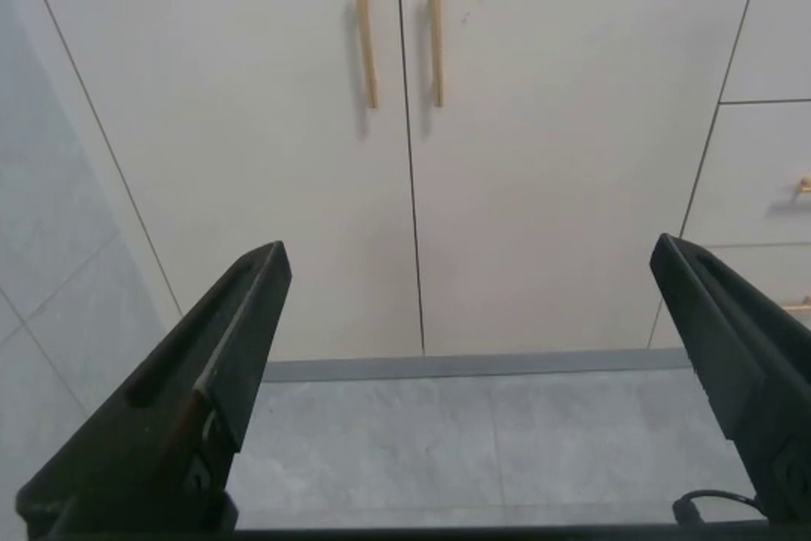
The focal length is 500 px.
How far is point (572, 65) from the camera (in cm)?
62.7
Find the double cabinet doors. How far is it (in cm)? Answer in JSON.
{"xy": [259, 151], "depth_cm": 67.7}
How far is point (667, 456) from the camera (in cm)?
90.9
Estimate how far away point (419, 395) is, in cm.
101.5
